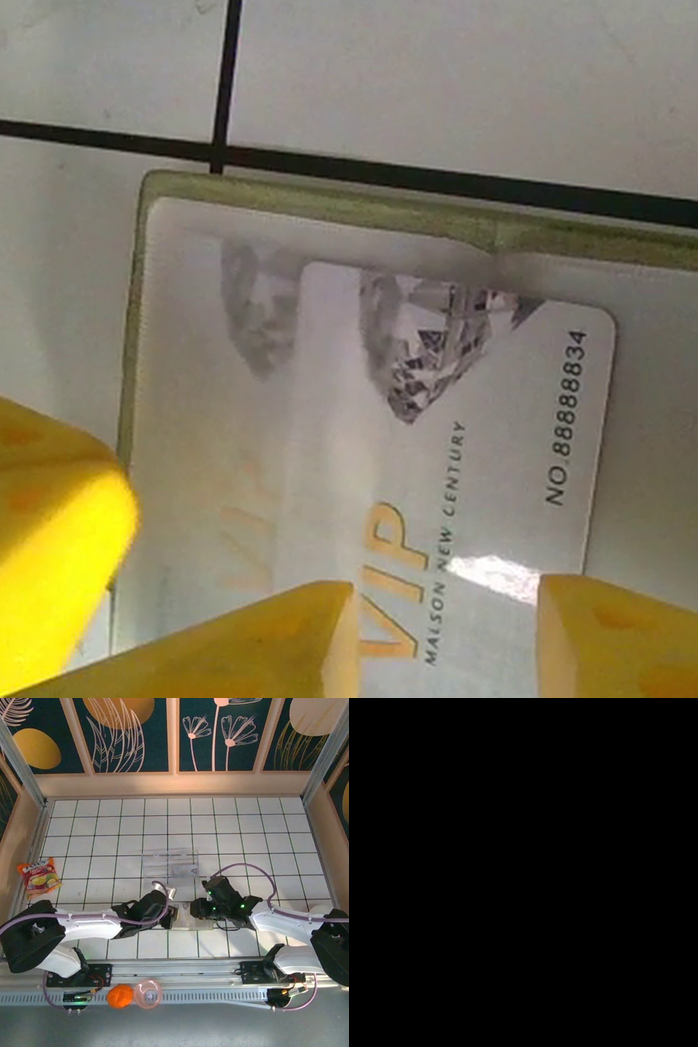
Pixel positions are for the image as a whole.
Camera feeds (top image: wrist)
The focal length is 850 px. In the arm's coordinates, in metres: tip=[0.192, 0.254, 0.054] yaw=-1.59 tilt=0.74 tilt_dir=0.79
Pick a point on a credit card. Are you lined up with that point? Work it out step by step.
Credit card: at (470, 410)
Where the gripper would land if lowered straight down: (573, 551)
Error right in the picture ~ -0.015 m
Error up in the picture ~ 0.020 m
Picture right, in the arm's axes = (cos(yaw), sin(yaw)) = (cos(-1.59), sin(-1.59)) = (-0.019, -1.000)
Picture up, in the arm's axes = (-sin(yaw), cos(yaw)) = (1.000, -0.019)
Move = error right * picture right + error up * picture up = -0.015 * (-0.019, -1.000) + 0.020 * (1.000, -0.019) = (0.020, 0.015) m
New position = tip + move = (0.192, 0.254) + (0.020, 0.015) = (0.212, 0.269) m
Length of the move = sqrt(0.020**2 + 0.015**2) = 0.025 m
Lined up (within 0.02 m)? 0.025 >= 0.02, so no
